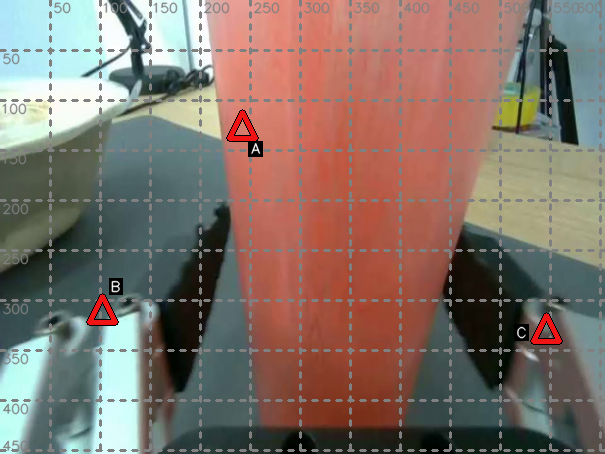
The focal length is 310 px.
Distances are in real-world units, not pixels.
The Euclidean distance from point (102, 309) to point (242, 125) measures 16.6 centimetres.
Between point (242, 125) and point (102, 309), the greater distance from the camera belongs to point (102, 309).
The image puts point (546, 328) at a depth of 7.8 centimetres.
